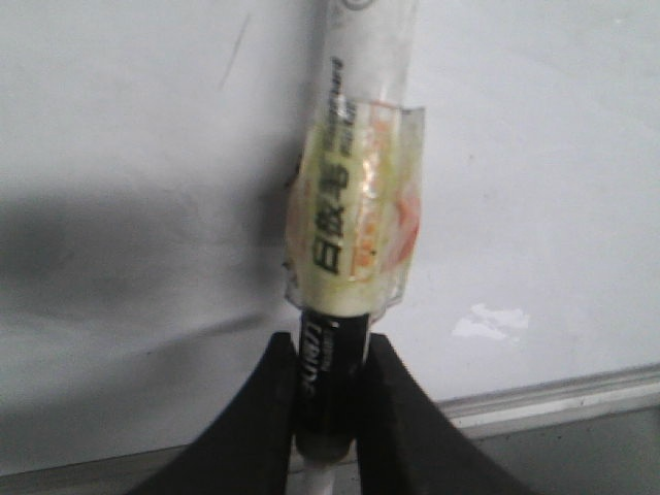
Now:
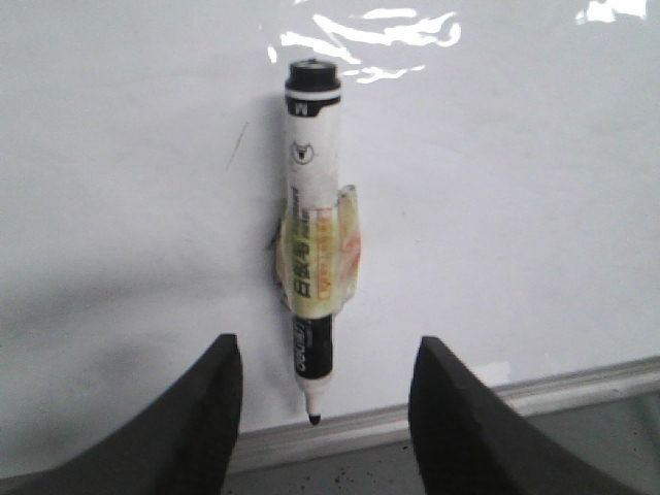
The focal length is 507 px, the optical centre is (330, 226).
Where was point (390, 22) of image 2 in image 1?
out of view
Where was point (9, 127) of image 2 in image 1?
out of view
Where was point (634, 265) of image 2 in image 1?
out of view
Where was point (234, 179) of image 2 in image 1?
[231, 103]
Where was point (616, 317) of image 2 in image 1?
out of view
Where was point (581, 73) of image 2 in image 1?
out of view
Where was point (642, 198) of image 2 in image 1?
out of view
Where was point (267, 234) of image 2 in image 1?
[277, 182]
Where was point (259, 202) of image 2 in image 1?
[266, 137]
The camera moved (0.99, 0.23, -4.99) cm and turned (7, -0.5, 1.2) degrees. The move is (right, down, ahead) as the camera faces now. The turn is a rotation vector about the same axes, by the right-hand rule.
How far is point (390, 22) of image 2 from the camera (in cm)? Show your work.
Match in image 1: out of view, so can't triangulate
Depth ≈ 15.5 cm
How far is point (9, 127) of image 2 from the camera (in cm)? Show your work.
Match in image 1: out of view, so can't triangulate
Depth ≈ 15.2 cm
